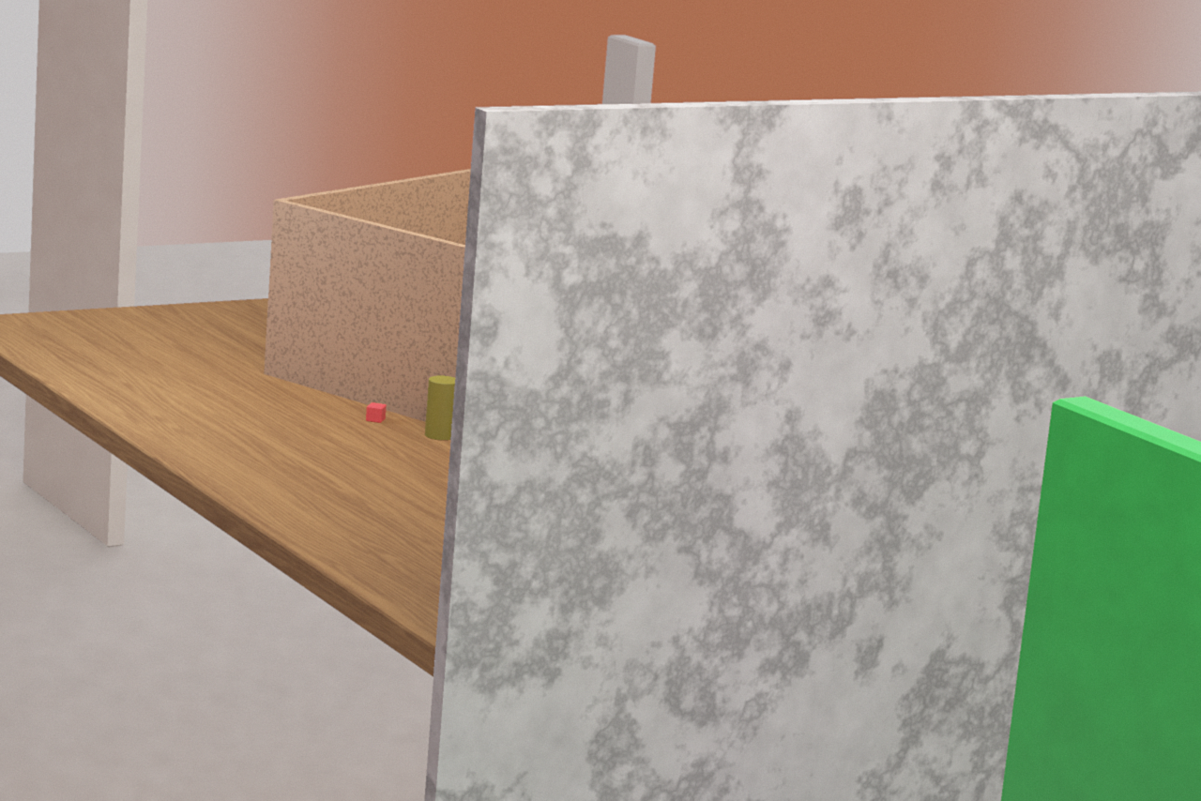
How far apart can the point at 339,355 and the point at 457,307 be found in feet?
0.662

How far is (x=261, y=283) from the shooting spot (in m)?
7.930

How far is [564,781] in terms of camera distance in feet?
9.147

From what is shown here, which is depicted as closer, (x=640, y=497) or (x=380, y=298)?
(x=640, y=497)

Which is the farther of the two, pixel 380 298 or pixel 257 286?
pixel 257 286

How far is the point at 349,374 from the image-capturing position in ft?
11.516

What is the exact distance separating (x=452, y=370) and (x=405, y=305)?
10.0cm

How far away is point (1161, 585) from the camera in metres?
2.324

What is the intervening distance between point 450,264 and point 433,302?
0.055 metres

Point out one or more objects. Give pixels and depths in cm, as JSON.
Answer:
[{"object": "block", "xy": [375, 413], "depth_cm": 342.4}]

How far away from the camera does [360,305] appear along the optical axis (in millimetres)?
3481

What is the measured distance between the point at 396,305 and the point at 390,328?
31 mm

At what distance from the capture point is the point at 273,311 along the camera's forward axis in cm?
356.9

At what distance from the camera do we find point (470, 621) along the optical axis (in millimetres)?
2677

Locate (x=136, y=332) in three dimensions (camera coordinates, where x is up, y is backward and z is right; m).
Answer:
(0.087, -3.740, -0.596)

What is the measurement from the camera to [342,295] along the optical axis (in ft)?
11.469

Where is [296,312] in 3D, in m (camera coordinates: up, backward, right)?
(0.107, -3.547, -0.371)

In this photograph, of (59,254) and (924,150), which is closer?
(924,150)
